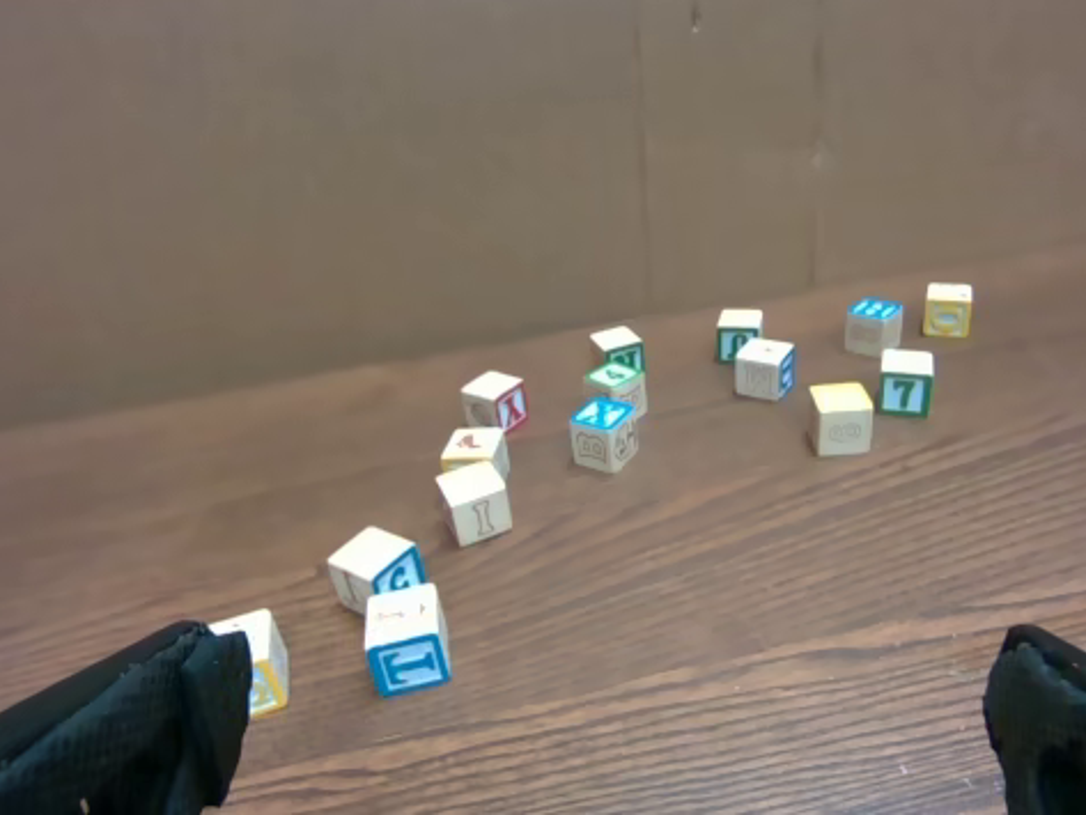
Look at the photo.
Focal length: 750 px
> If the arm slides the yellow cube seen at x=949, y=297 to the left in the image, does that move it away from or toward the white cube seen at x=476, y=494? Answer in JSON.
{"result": "toward"}
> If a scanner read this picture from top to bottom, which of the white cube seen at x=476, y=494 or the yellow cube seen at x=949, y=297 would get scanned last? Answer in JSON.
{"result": "the white cube"}
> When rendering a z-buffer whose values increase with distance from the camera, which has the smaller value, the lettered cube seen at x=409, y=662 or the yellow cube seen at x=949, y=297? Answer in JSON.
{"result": "the lettered cube"}
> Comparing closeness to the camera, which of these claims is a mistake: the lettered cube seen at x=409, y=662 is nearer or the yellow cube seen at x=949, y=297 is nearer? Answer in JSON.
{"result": "the yellow cube is nearer"}
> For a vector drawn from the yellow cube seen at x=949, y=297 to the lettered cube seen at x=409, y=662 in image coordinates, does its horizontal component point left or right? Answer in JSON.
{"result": "left"}
